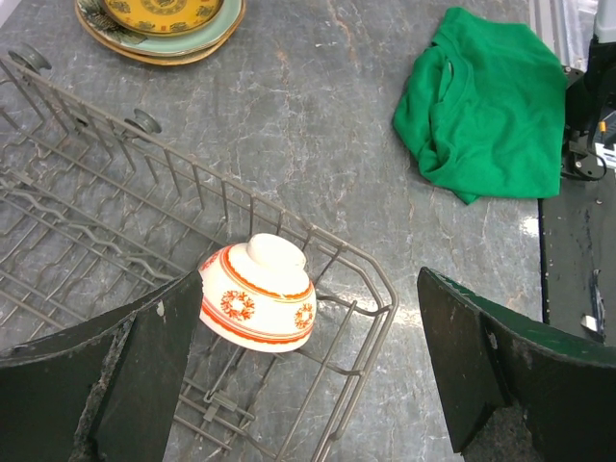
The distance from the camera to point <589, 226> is 0.47 m.
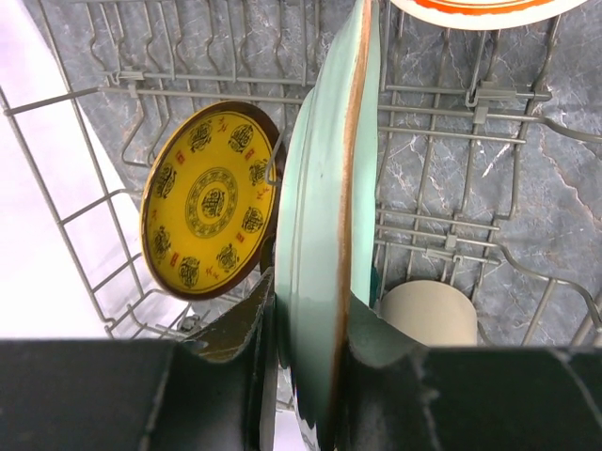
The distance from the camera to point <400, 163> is 0.29 m.
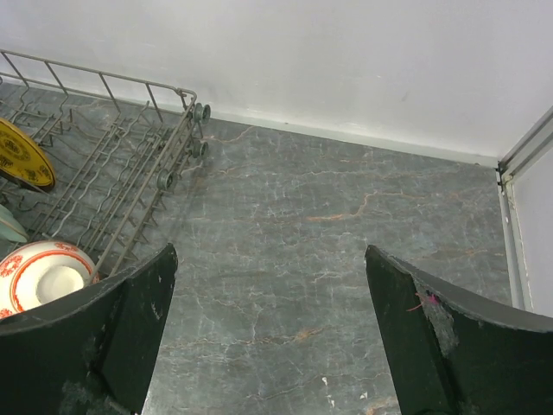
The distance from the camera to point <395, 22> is 0.44 m.
